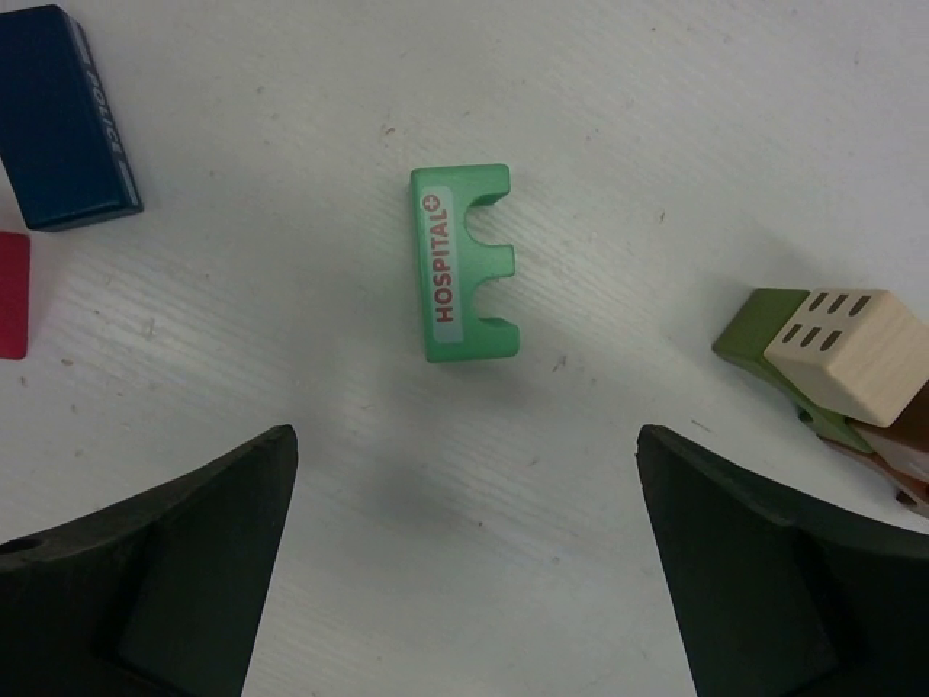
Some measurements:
**Scanning upward from the bottom edge of the image, which of the blue block at pixel (63,153) or the green block at pixel (453,262) do you hit last?**
The blue block.

**Hit the blue block at pixel (63,153) from its left side, as seen in the image: would it move toward the picture's middle?**
Yes.

**If the image is given a quarter turn clockwise, would the green block at pixel (453,262) end up above or below the red block at pixel (15,246)?**
Below.

**To guide a person at the camera from the blue block at pixel (63,153) to the green block at pixel (453,262), do I say go left or right?**
Right.

